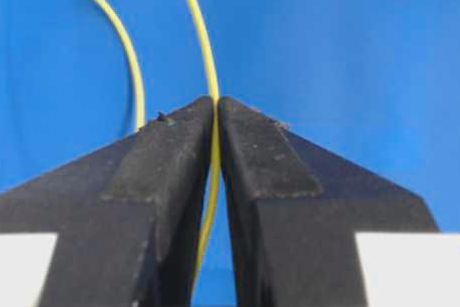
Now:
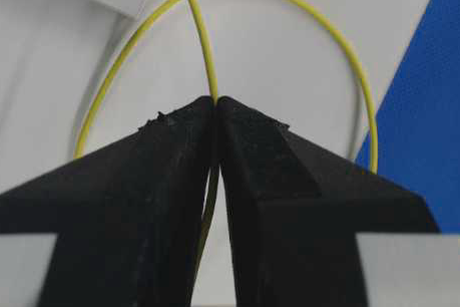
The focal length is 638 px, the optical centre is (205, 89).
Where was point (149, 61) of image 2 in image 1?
out of view
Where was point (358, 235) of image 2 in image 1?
on the gripper
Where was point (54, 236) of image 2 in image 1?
on the gripper
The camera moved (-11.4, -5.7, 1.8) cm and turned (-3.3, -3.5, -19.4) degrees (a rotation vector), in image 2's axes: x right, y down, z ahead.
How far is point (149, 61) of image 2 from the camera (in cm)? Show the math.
Match in image 1: out of view, so can't triangulate
Estimated depth: about 20.2 cm
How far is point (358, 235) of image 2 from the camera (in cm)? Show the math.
Match in image 1: it moves with the camera, so can't triangulate
Estimated depth: about 7.1 cm
